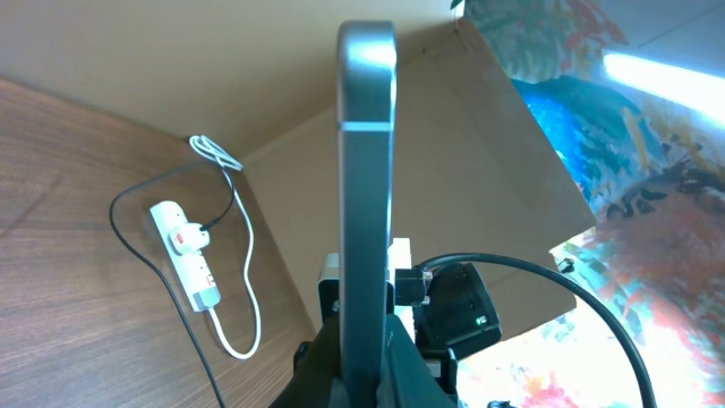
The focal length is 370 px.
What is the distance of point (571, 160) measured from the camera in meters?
2.227

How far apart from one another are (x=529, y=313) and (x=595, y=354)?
67.72 inches

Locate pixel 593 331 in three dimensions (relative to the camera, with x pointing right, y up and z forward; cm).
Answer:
(138.2, -76.2, 218.7)

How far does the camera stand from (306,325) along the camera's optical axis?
983 mm

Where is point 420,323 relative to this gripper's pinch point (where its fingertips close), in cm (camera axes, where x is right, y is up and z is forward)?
(4.6, -5.9, 19.0)

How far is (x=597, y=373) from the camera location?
216.8 cm

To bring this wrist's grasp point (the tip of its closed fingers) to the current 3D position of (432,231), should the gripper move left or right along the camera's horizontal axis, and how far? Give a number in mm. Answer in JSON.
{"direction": "right", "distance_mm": 180}

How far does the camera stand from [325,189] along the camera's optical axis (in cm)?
103.0

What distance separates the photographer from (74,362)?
0.407 m

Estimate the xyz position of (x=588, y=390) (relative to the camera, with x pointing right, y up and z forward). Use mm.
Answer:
(1349, -1111, 2173)

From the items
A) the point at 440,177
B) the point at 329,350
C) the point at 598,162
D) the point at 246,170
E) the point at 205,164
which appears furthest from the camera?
the point at 598,162

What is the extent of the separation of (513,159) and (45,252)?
0.921m

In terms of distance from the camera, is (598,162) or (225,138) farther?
(598,162)

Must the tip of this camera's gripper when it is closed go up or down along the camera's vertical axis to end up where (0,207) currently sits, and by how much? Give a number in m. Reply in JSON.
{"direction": "up", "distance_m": 0.030}

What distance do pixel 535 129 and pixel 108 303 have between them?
0.943 m

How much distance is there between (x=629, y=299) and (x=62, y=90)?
264.9cm

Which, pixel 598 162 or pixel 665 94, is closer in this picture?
pixel 665 94

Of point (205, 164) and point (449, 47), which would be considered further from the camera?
point (449, 47)

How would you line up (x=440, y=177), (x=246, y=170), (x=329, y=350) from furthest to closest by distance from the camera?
1. (x=246, y=170)
2. (x=440, y=177)
3. (x=329, y=350)

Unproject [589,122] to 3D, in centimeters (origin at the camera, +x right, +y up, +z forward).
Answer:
(137.6, 49.8, 221.3)

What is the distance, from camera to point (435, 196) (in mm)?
961

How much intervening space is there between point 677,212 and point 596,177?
0.468 meters

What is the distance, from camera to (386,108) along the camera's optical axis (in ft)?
0.191

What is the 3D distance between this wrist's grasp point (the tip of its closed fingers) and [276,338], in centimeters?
79.0

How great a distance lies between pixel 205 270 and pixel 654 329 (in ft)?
8.135

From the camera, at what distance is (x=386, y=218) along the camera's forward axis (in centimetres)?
6.4

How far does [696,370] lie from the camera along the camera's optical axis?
200.9 cm
